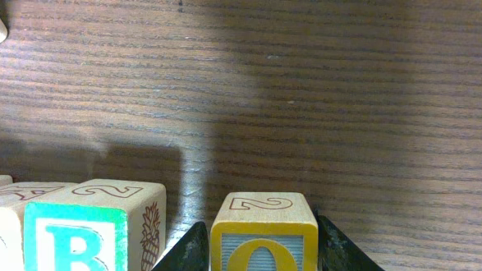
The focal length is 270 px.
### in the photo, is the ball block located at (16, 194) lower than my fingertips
no

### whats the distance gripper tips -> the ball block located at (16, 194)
8.2 centimetres

